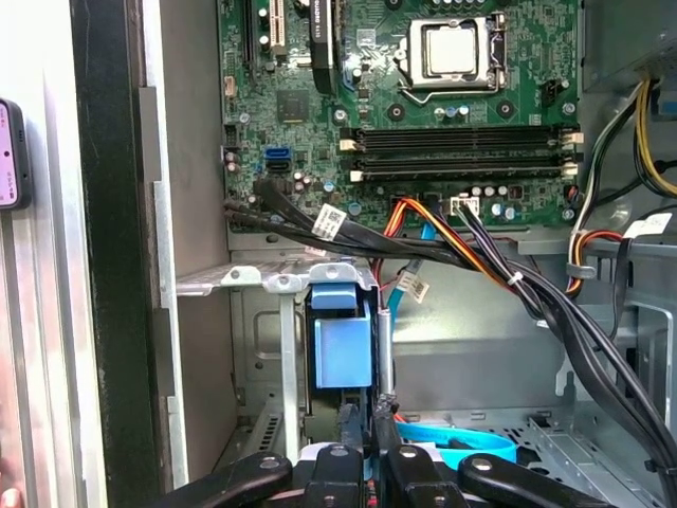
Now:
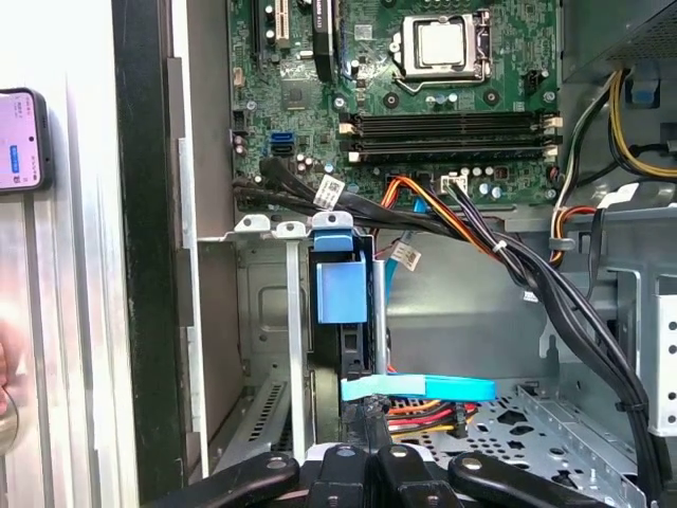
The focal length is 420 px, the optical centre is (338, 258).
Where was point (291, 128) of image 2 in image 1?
[288, 143]
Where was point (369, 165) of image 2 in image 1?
[373, 183]
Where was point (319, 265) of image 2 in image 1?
[318, 322]
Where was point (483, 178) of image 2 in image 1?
[496, 197]
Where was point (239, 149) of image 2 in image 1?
[231, 167]
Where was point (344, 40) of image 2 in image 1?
[345, 47]
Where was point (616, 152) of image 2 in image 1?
[640, 168]
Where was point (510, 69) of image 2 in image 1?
[526, 78]
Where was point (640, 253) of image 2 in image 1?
[671, 290]
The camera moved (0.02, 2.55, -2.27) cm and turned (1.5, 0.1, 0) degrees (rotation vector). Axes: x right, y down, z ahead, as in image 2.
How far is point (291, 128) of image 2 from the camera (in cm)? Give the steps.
In image 1: (288, 143)
Lens distortion: small
Without the rotation = (288, 143) rotated by (-1.5, -0.1, 0) degrees = (288, 155)
Disparity in y = 155 − 128 = 27 px
Pixels from centre = 155 − 258 = -103 px
Depth = (focal length × move down − pixels from centre × move ahead) / disparity = (420 × 2.55 − (-103) × (-2.27)) / 27 = (1071 − 233.81) / 27 = 837.19 / 27 = 31.0 cm
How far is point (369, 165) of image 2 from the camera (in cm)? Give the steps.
In image 1: (373, 183)
Lens distortion: small
Without the rotation = (373, 183) rotated by (-1.5, -0.1, 0) degrees = (372, 194)
Disparity in y = 194 − 165 = 29 px
Pixels from centre = 194 − 258 = -64 px
Depth = (focal length × move down − pixels from centre × move ahead) / disparity = (420 × 2.55 − (-64) × (-2.27)) / 29 = (1071 − 145.28) / 29 = 925.72 / 29 = 31.9 cm
